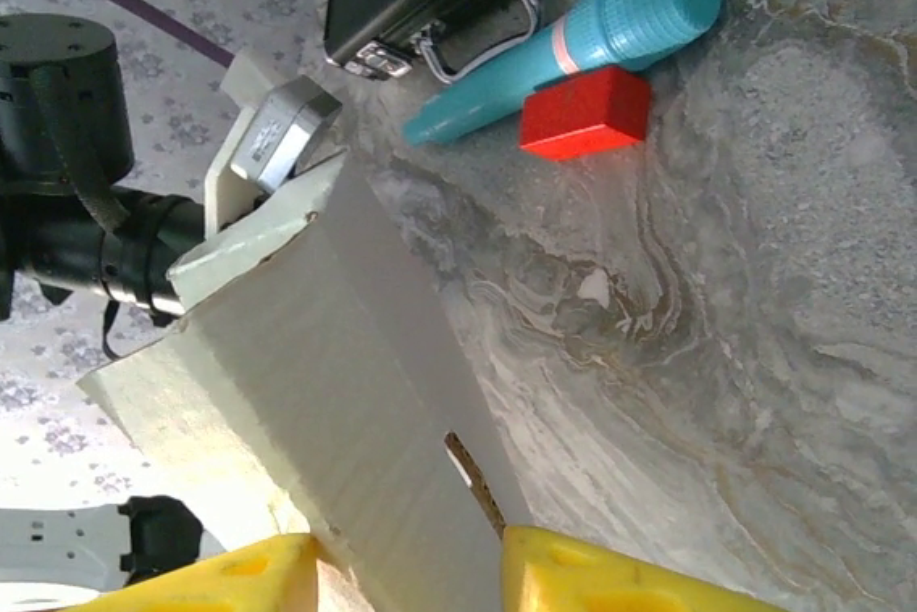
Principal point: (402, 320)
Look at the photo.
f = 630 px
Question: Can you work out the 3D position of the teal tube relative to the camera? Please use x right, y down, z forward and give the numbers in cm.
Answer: (10.9, -13.4, 26.5)

